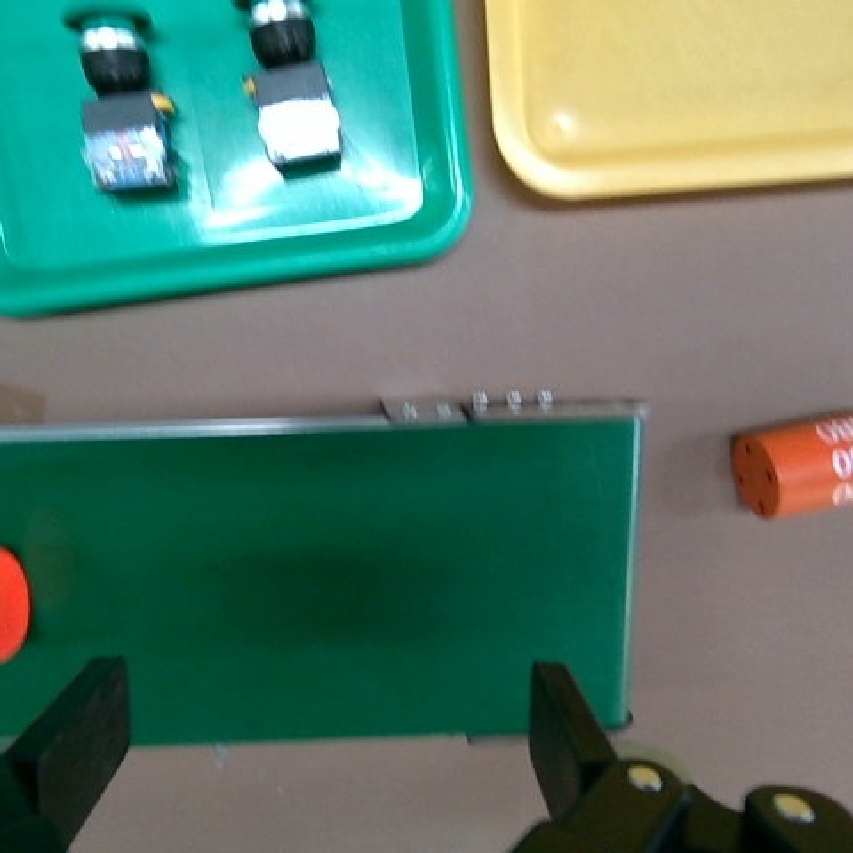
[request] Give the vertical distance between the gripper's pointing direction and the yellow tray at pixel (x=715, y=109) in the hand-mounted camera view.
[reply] up 197 millimetres
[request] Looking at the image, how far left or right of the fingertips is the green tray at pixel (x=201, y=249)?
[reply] left 77 millimetres
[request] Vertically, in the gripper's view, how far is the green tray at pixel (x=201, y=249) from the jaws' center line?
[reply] up 128 millimetres
